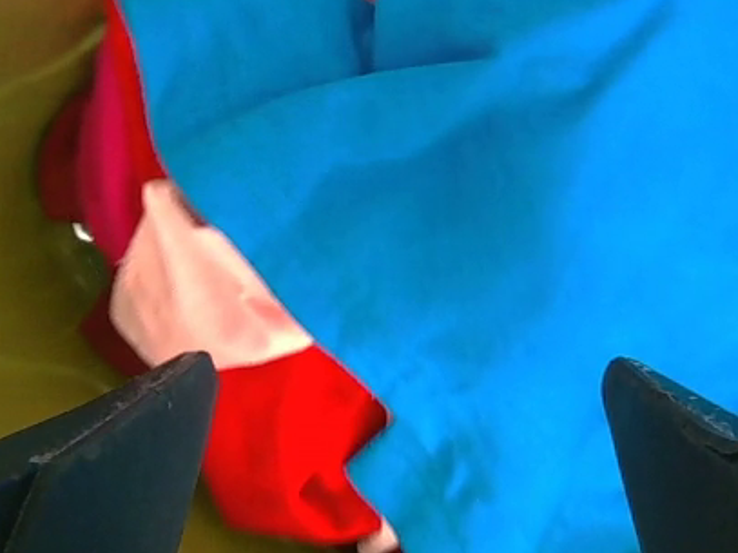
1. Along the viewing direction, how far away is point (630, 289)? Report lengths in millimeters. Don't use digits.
One hundred ninety millimetres.
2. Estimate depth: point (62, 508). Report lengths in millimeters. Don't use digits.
Eighty-seven millimetres.
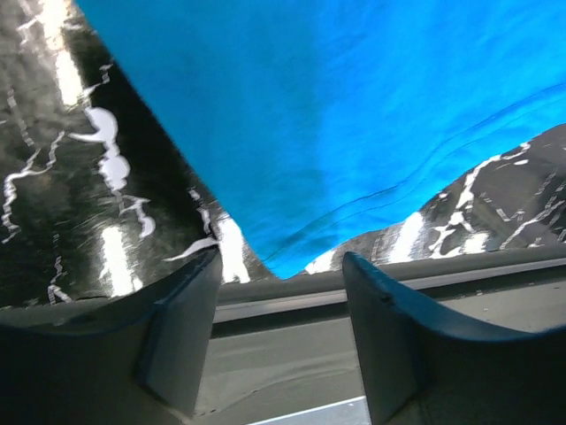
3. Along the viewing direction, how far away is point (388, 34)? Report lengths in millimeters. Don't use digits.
One hundred eight millimetres.
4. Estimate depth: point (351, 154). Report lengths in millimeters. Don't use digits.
One hundred thirty-four millimetres.
